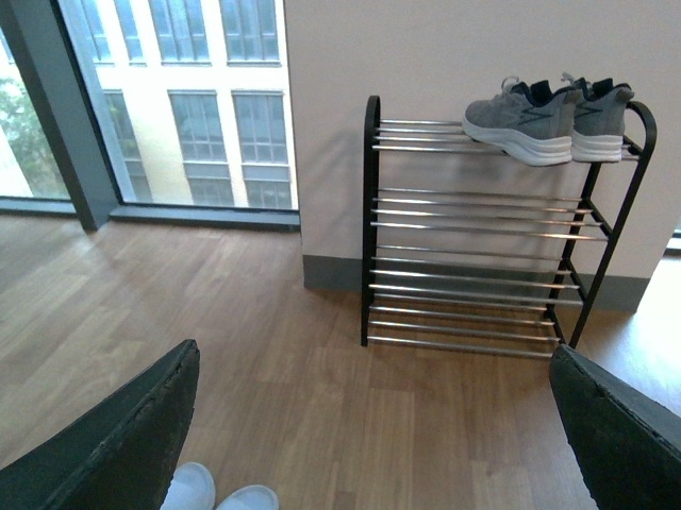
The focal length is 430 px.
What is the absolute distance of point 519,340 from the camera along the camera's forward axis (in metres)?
0.999

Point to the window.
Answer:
[203,106]

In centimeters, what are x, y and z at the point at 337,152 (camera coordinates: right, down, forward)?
(-0.7, -24.2, 95.1)

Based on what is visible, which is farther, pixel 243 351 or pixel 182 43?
pixel 182 43

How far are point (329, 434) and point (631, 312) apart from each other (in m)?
0.867

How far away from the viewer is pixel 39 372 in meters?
0.958

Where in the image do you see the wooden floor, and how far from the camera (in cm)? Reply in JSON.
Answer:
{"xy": [319, 373], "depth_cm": 93.1}

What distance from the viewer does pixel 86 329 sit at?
1.069m

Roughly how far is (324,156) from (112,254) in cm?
84.9

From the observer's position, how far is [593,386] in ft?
0.275

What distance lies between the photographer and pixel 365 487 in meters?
0.733

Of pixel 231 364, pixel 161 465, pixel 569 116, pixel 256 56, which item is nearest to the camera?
pixel 161 465

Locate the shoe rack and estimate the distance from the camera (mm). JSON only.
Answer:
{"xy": [369, 211], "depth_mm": 837}

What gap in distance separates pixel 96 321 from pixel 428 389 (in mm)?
853

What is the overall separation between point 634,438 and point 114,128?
70.08 inches

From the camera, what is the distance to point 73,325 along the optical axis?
108.5cm

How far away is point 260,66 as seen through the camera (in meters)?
1.343

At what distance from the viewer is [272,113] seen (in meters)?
1.420

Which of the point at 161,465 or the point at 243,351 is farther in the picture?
the point at 243,351

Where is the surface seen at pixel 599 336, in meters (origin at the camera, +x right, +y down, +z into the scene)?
(0.639, 0.189, 1.039)
